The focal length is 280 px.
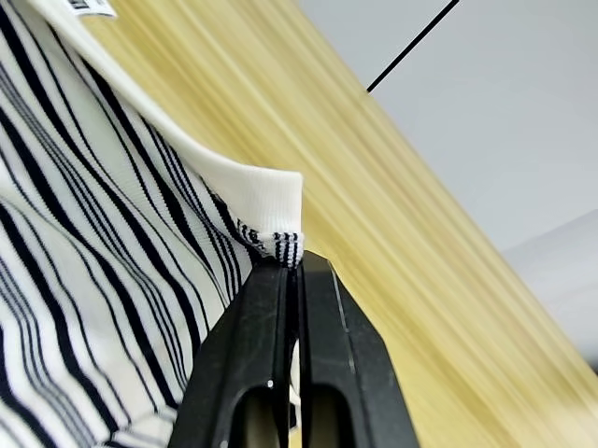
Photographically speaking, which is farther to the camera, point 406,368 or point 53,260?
point 406,368

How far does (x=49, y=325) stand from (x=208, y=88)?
270 millimetres

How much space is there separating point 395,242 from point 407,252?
0.092 ft

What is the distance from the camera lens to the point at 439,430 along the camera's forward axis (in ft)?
0.853

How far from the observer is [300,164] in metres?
0.350

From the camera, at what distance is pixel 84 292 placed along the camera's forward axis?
0.144 metres

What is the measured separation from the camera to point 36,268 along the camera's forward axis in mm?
135

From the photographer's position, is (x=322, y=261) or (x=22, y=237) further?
(x=22, y=237)

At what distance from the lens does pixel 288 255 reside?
7.8 cm

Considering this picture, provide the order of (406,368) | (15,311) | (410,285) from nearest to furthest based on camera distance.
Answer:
(15,311) < (406,368) < (410,285)

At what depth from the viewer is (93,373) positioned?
0.434ft

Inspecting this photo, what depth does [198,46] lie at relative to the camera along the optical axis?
33.8 cm

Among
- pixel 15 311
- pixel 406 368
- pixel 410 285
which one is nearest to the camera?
pixel 15 311

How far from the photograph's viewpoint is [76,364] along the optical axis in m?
0.130

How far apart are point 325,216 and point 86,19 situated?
0.280 m

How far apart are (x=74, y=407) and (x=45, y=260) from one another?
7.0 centimetres

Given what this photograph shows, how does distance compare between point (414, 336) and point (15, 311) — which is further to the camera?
point (414, 336)

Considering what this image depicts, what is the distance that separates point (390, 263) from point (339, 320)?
0.322 meters

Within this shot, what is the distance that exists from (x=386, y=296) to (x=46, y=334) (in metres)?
0.287

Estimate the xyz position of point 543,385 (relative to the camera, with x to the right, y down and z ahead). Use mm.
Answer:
(441, 264, 506)

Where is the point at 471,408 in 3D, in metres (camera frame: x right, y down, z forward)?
(0.191, 0.187, 0.313)

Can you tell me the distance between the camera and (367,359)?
5.8 centimetres

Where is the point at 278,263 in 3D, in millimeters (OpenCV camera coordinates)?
(-6, 7, 78)
